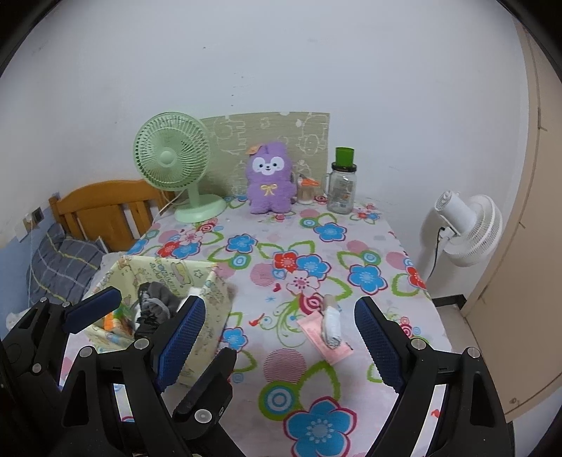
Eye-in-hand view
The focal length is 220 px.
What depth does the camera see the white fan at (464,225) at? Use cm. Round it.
54 cm

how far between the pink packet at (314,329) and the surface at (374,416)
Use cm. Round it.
16 cm

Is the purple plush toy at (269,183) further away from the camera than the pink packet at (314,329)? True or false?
true

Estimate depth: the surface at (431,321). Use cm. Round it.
29 cm

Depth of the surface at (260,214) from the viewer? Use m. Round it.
0.63 m

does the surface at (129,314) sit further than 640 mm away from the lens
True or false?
false

